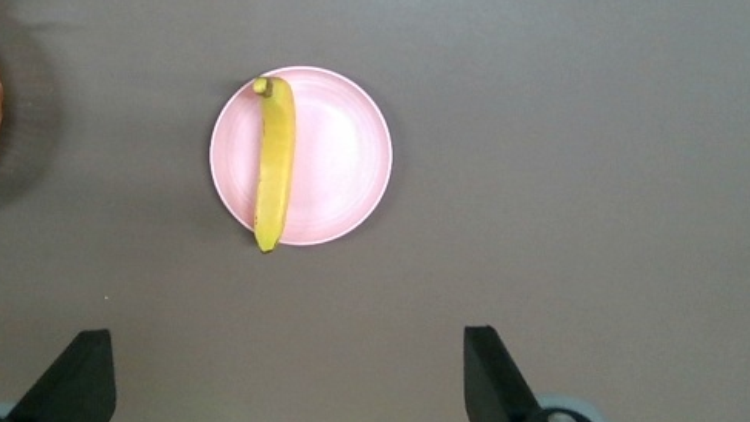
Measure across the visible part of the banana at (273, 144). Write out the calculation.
Actual span: about 18.0 cm
Edge pixels: (273, 77), (275, 243)
Apparent span = sqrt((275 - 273)^2 + (243 - 77)^2) = 166 px
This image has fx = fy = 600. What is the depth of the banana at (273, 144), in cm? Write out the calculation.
Depth = focal length * actual span / apparent span = 600 * 18.0 / 166 = 65.1 cm
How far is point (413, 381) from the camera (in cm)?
71.1
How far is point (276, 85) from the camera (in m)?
0.603
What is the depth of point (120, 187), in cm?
67.1
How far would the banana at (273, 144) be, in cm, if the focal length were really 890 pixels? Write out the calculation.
Depth = focal length * actual span / apparent span = 890 * 18.0 / 166 = 96.5 cm
